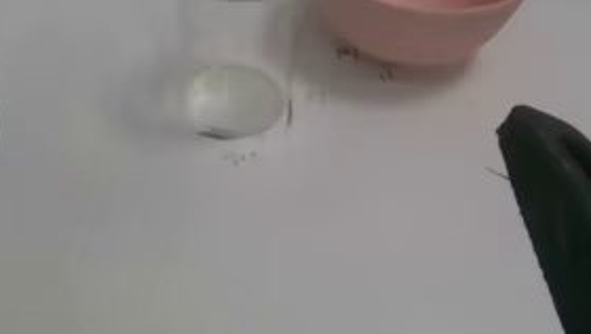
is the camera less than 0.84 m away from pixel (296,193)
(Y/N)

Y

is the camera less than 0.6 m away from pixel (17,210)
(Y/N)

Y

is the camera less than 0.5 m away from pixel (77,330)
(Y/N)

Y

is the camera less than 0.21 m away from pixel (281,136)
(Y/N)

N

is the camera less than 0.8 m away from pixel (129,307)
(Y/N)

Y

